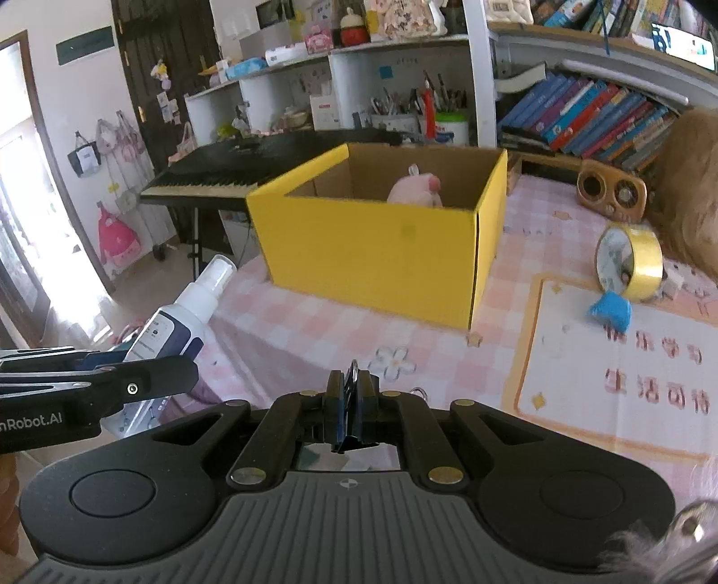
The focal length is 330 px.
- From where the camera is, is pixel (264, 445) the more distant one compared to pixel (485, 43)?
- No.
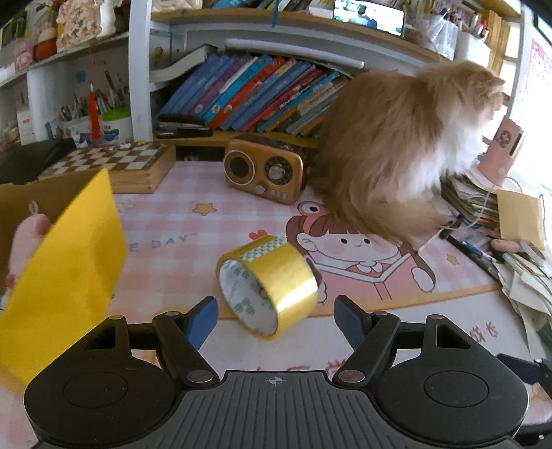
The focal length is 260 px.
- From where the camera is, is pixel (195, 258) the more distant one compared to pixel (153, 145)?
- No.
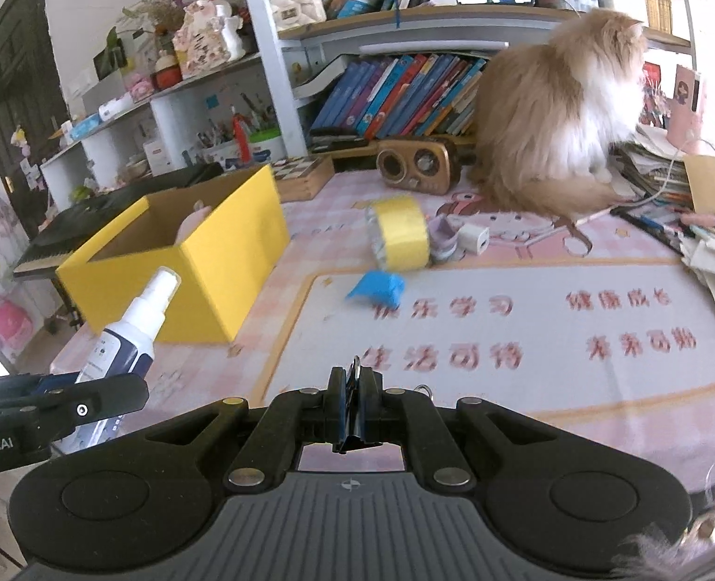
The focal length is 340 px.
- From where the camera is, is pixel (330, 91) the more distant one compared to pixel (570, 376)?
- Yes.
